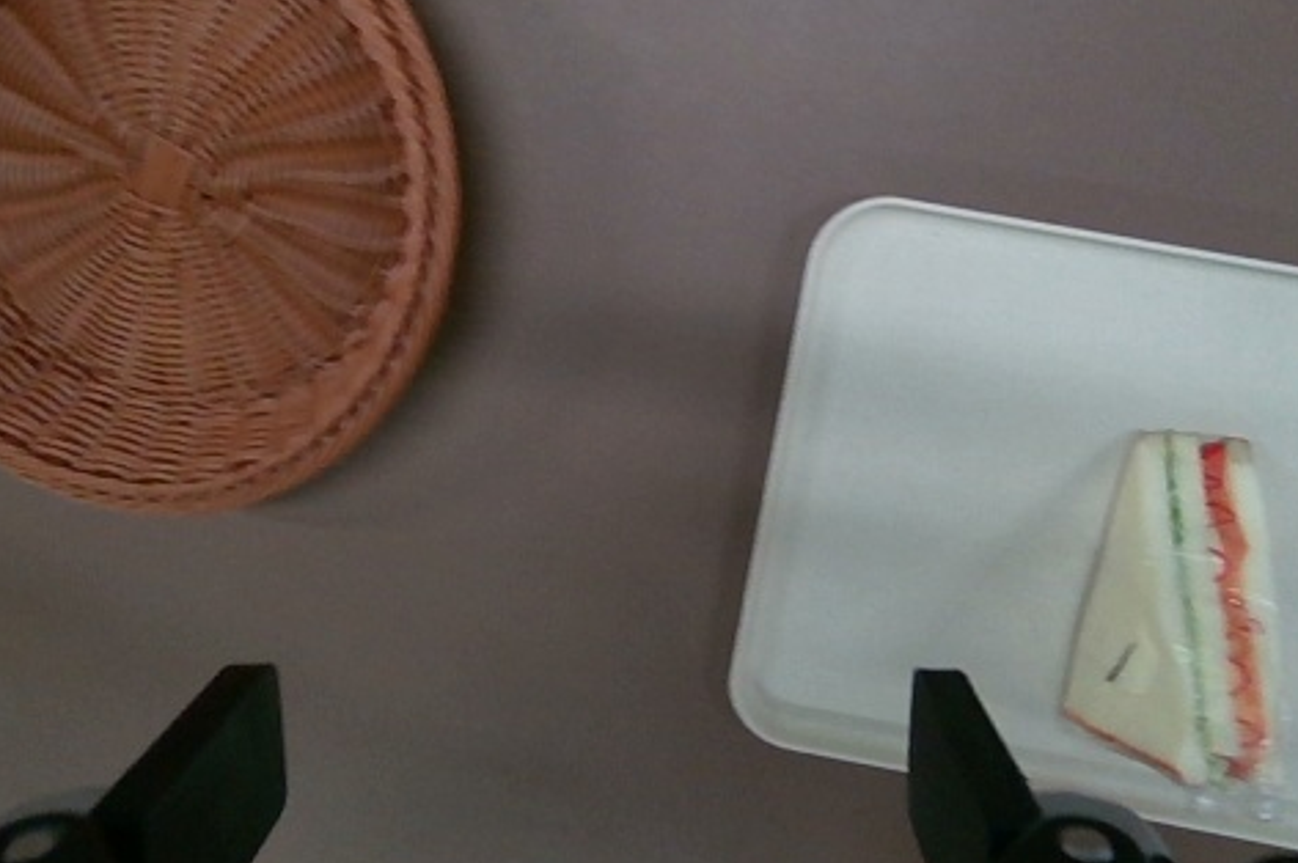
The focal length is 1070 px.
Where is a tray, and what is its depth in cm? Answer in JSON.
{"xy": [952, 432], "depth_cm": 48.1}
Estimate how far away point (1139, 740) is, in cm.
42.3
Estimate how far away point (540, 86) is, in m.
0.472
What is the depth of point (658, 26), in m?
0.462
